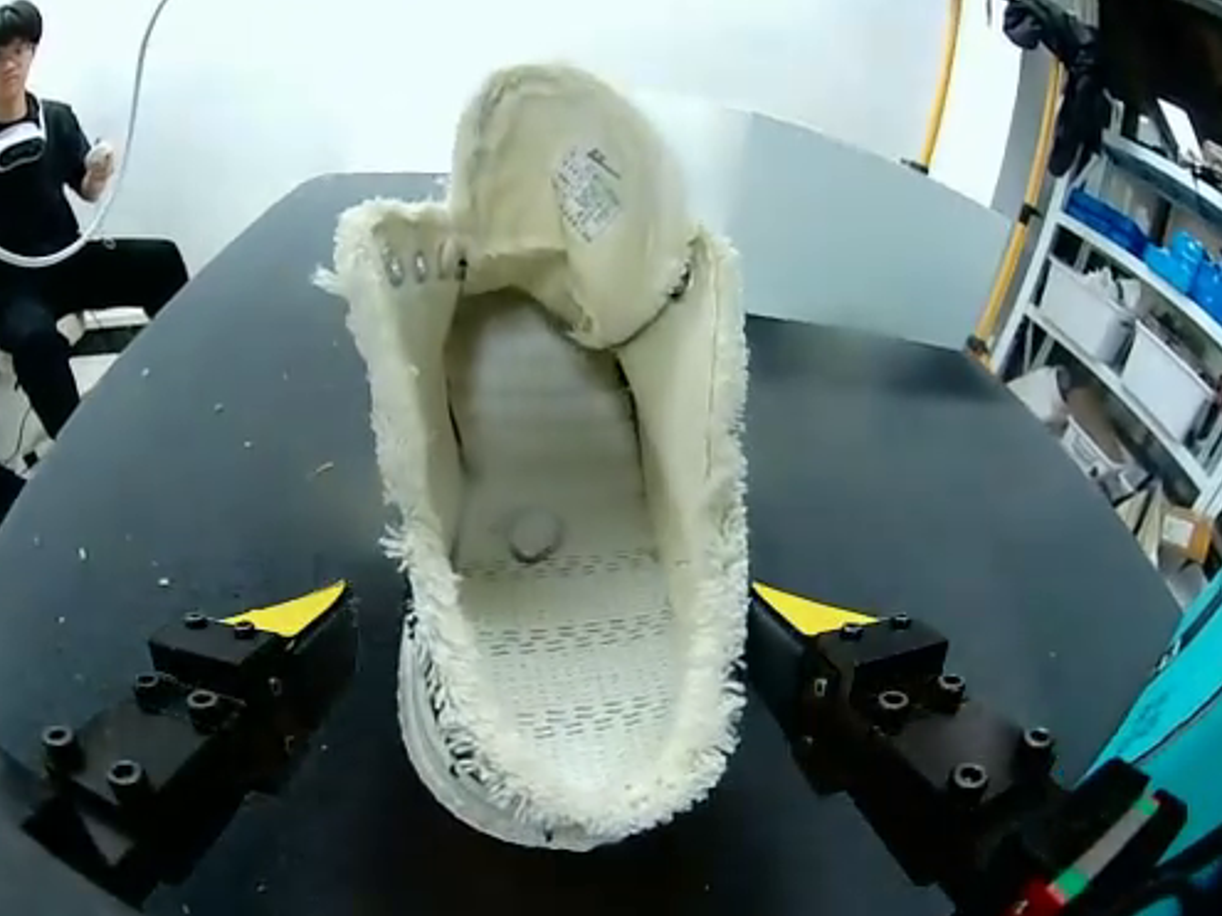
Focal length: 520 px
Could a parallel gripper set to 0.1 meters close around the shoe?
yes
